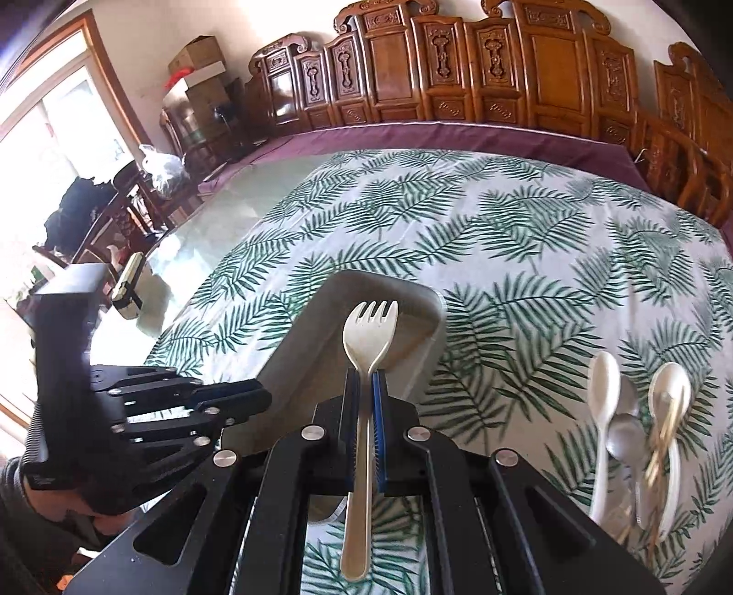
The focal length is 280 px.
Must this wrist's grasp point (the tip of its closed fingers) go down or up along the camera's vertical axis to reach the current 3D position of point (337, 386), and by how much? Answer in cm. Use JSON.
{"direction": "down", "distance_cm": 3.6}

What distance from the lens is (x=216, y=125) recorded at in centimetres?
133.0

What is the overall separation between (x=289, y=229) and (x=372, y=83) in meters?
1.064

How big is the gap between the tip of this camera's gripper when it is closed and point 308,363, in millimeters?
156

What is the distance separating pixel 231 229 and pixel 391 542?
0.599 metres

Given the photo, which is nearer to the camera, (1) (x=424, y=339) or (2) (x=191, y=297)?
(1) (x=424, y=339)

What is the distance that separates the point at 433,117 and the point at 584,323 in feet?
3.703

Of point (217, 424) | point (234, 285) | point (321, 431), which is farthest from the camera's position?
point (234, 285)

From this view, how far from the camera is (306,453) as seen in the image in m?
0.072

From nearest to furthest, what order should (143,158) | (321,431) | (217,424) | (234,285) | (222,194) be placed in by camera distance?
(321,431)
(217,424)
(234,285)
(222,194)
(143,158)

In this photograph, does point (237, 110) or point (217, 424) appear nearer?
point (217, 424)

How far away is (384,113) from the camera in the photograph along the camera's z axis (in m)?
1.076

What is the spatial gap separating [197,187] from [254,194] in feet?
3.866

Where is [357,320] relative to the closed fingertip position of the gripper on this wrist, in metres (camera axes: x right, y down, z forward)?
(-0.005, -0.031, 0.011)

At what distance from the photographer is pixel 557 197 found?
34.2 centimetres

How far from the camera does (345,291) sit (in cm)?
28.1

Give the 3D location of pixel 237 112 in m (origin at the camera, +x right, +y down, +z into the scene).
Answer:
(-0.801, -1.234, 1.318)

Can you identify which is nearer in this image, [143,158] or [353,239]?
[353,239]

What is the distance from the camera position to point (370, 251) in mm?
364

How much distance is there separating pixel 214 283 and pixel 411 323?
34.2 cm

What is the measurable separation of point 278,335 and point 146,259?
1.686 ft

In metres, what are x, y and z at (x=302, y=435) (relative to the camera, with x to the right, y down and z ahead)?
(-0.019, 0.038, 0.078)

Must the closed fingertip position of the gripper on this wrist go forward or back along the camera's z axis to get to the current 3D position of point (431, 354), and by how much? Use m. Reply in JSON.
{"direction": "forward", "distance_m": 0.076}

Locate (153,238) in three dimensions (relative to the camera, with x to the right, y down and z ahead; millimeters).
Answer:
(-991, -332, 1020)

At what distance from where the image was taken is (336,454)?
0.074 m

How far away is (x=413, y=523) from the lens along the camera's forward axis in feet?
0.549

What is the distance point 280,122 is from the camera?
4.571 ft
